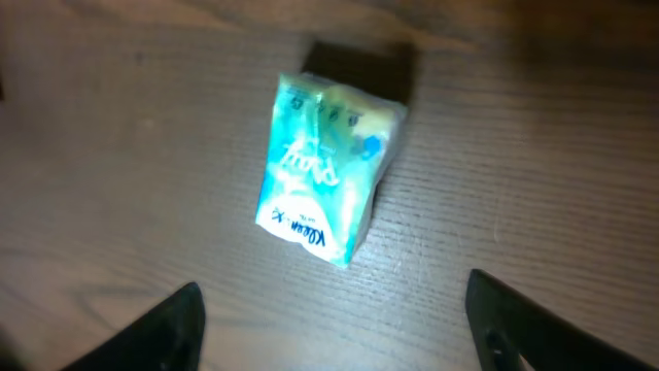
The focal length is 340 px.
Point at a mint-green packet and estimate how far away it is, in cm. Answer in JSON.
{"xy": [335, 127], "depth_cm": 12.5}
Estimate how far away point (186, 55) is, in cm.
16.5
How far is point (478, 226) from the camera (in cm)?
15.6
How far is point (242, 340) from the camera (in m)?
0.235
